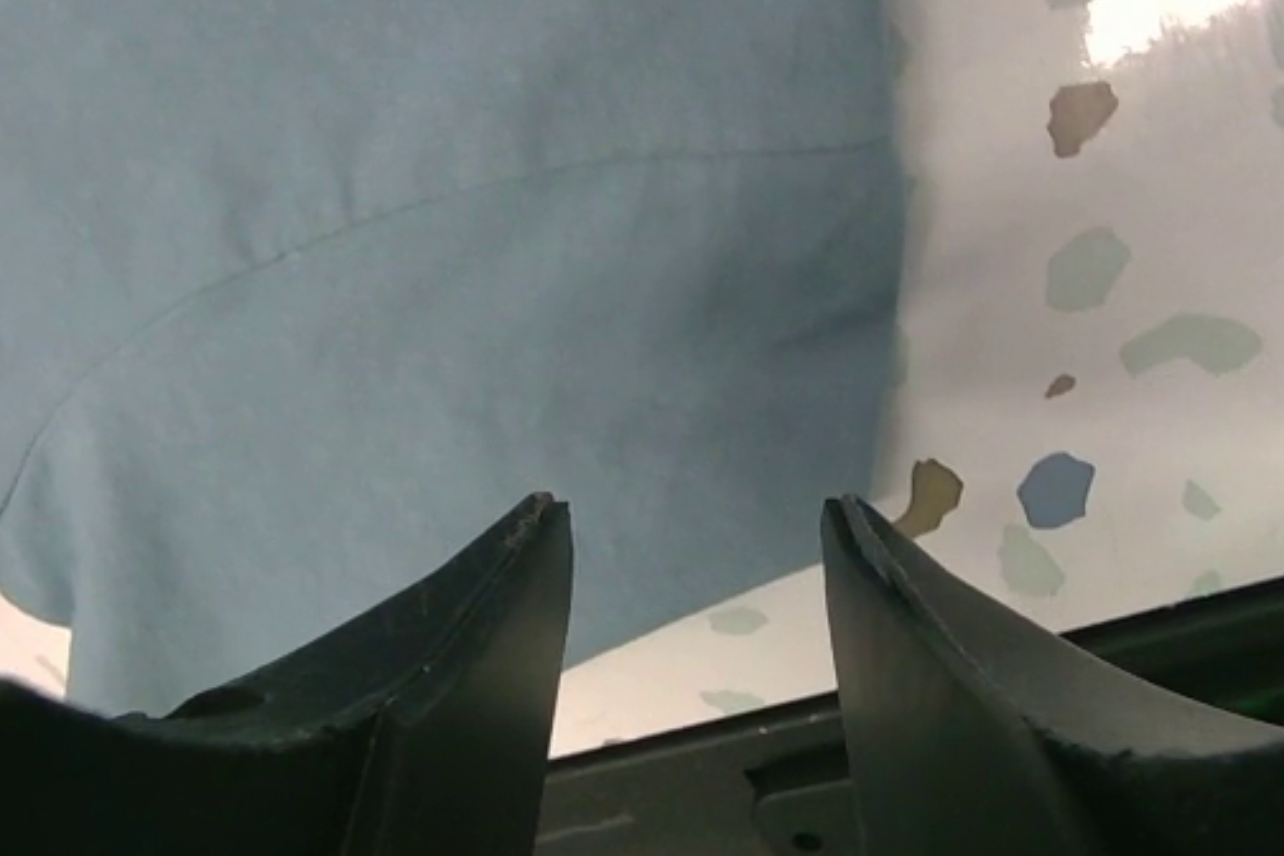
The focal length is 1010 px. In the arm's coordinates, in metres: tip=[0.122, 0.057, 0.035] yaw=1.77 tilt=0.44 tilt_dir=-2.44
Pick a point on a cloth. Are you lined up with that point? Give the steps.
Cloth: at (380, 154)
Going straight down, the gripper lands at: (731, 425)
Gap right in the picture ≈ -0.058 m
Gap up in the picture ≈ 0.045 m
Picture right, in the arm's axes = (cos(yaw), sin(yaw)) = (cos(1.77), sin(1.77)) = (-0.198, 0.980)
Picture up, in the arm's axes = (-sin(yaw), cos(yaw)) = (-0.980, -0.198)
Move = gap right × picture right + gap up × picture up = -0.058 × (-0.198, 0.980) + 0.045 × (-0.980, -0.198) = (-0.033, -0.066) m
Target = tip + move = (0.122, 0.057) + (-0.033, -0.066) = (0.089, -0.009) m
Distance to move = √((-0.033)² + (-0.066)²) = 0.074 m
Lined up (within 0.02 m)? 0.074 ≥ 0.02, so no
